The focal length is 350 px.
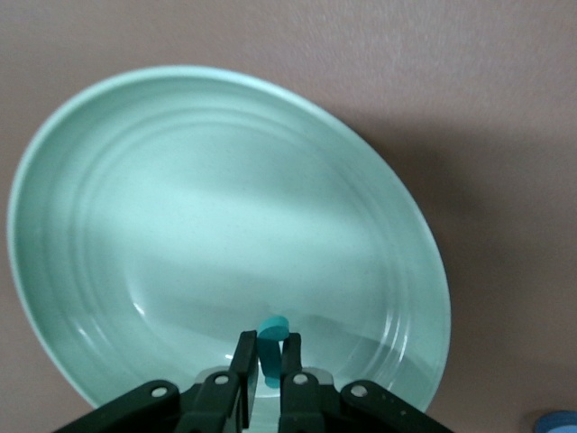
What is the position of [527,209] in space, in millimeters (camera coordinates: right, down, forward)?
(90, -4, 132)

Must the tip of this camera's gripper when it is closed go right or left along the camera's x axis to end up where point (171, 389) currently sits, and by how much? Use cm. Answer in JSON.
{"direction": "left", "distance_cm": 2.8}

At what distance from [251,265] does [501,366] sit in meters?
0.122

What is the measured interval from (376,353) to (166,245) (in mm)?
111

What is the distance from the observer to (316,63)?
131mm

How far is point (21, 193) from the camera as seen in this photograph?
0.149m

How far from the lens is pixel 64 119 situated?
0.131m

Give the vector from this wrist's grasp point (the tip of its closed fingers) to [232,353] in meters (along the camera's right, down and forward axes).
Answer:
(-0.021, 0.007, 0.018)

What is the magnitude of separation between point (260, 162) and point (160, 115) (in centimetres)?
4.3

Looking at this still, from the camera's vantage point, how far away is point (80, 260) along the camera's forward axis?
176 millimetres

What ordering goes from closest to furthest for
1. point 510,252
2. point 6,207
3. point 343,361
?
1. point 510,252
2. point 343,361
3. point 6,207

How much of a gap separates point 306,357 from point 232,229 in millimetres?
74

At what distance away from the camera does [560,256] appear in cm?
13.5

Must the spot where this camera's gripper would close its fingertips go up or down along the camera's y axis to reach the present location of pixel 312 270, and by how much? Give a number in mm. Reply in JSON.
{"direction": "up", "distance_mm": 40}

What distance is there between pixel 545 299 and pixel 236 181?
0.448 feet

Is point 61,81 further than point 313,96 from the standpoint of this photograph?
Yes

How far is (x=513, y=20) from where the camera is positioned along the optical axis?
4.47 inches

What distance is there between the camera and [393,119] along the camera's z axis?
132mm

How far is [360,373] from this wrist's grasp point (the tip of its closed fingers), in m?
0.044

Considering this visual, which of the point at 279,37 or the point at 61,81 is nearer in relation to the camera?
the point at 279,37

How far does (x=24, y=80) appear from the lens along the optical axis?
16.2cm

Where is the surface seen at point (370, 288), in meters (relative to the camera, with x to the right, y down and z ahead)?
(0.034, 0.029, 0.151)

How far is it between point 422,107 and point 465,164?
27 millimetres

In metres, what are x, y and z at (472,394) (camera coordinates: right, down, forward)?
(0.086, 0.082, 0.164)

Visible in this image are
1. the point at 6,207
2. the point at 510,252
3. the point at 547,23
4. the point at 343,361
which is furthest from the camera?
the point at 6,207

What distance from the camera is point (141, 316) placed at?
18.7 centimetres
